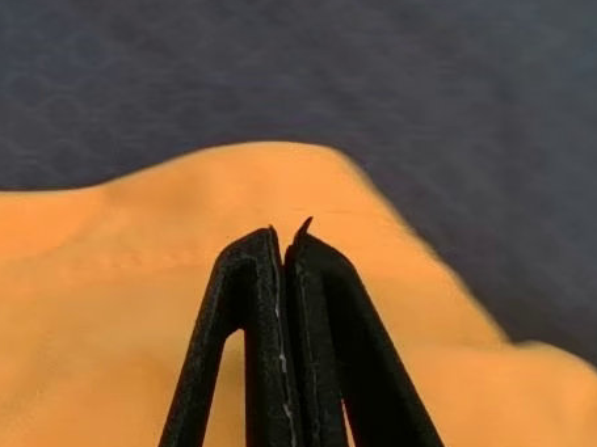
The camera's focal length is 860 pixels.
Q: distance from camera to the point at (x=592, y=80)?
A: Around 186 mm.
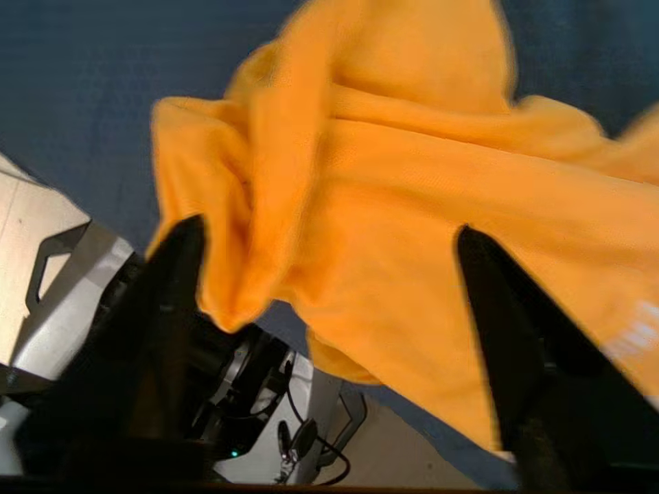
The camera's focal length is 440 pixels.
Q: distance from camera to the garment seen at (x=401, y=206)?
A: Around 201 mm.
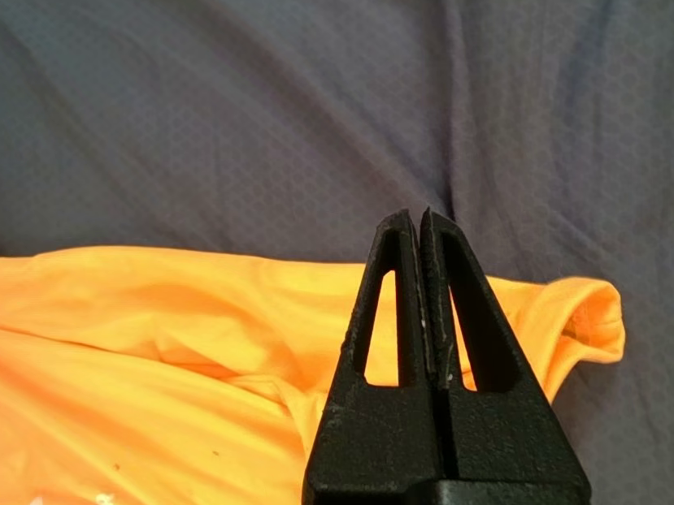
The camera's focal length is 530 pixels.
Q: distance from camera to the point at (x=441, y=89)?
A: Around 281 mm.
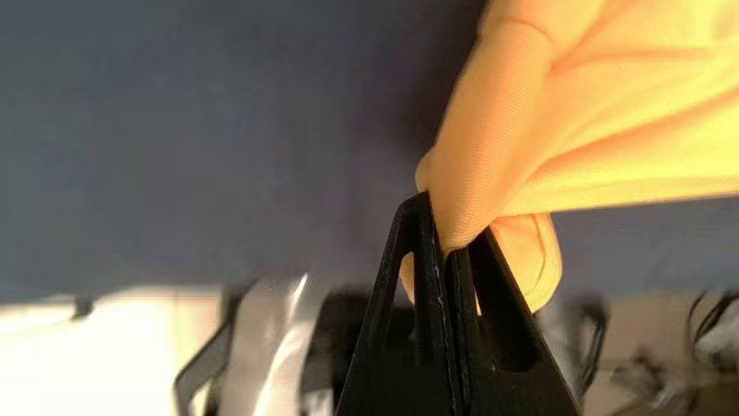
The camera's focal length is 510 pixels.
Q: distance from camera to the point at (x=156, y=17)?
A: Around 119 mm.
